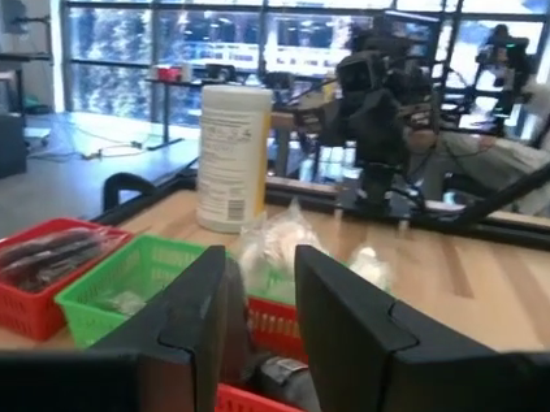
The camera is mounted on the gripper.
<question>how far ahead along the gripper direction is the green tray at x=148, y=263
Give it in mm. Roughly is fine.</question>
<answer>Along the tool axis, the green tray at x=148, y=263 sits beyond the tool tip by 322mm.</answer>
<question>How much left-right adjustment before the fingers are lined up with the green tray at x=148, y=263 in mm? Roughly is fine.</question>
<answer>Seen from the wrist camera, the green tray at x=148, y=263 is offset from the fingertips by 100mm to the left.</answer>
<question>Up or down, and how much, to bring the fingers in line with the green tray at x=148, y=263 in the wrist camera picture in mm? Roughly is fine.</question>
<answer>Seen from the wrist camera, the green tray at x=148, y=263 sits off the gripper axis vertically, at 188mm down.</answer>
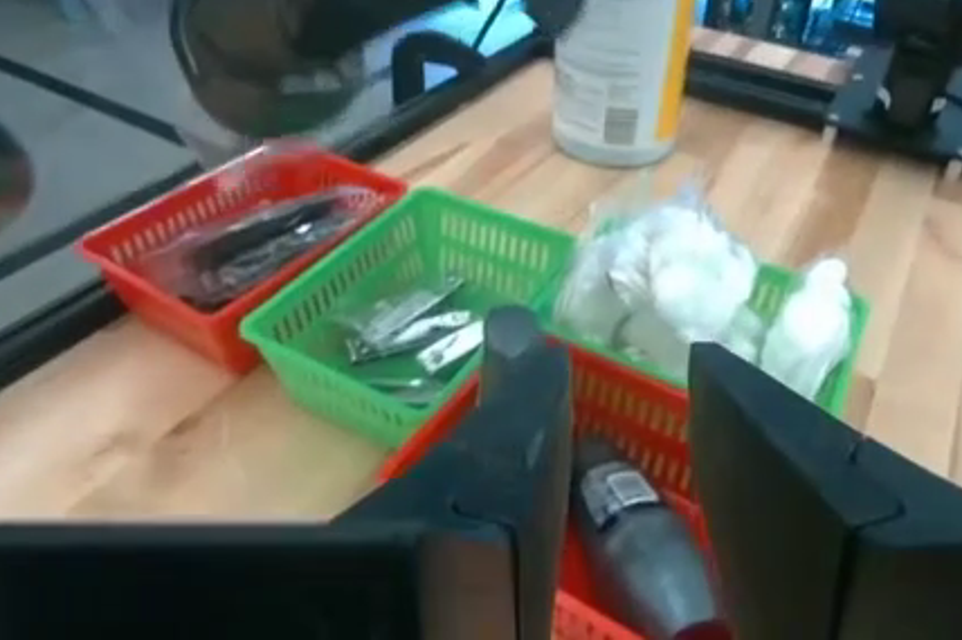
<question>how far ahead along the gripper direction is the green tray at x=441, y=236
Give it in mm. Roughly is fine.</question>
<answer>Along the tool axis, the green tray at x=441, y=236 sits beyond the tool tip by 334mm.</answer>
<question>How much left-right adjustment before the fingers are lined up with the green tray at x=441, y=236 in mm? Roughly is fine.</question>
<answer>Seen from the wrist camera, the green tray at x=441, y=236 is offset from the fingertips by 94mm to the left.</answer>
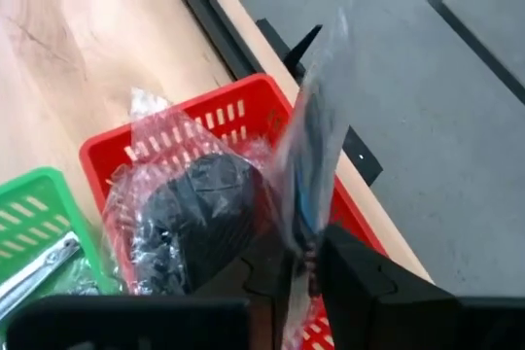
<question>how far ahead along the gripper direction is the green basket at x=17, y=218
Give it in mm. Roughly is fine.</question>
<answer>Along the tool axis, the green basket at x=17, y=218 sits beyond the tool tip by 49mm.</answer>
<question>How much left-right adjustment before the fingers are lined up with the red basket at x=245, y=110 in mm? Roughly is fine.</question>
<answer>Seen from the wrist camera, the red basket at x=245, y=110 is offset from the fingertips by 28mm to the left.</answer>
